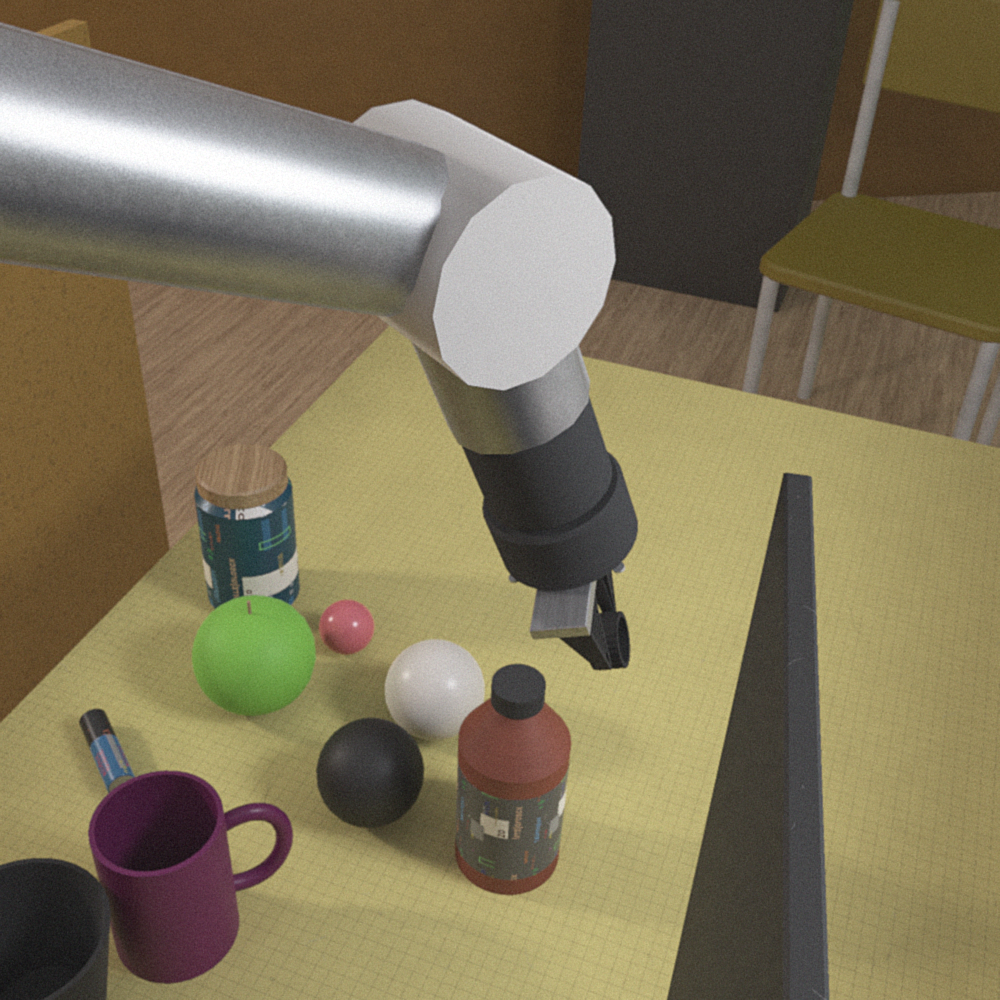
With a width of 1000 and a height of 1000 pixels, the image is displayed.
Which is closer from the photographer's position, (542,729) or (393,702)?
(542,729)

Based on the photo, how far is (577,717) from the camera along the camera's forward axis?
0.833 metres

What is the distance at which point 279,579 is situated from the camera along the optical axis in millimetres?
881

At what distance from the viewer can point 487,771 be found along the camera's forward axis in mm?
658

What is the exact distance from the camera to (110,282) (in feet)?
4.569

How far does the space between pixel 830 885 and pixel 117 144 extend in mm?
625

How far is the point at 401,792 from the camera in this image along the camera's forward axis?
2.359 ft

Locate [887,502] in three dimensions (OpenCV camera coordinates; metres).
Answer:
(0.341, 0.002, 1.055)

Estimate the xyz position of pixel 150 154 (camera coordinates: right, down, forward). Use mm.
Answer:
(-82, -81, 281)

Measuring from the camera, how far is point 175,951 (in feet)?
2.114

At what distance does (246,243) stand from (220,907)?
45.5 centimetres

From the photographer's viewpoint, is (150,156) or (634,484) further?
(634,484)

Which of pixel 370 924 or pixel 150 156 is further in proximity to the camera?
pixel 370 924

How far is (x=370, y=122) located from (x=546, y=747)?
0.382m

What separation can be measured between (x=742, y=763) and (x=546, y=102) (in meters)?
3.042

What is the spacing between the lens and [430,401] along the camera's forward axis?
115.9 cm

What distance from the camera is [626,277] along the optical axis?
9.889 ft
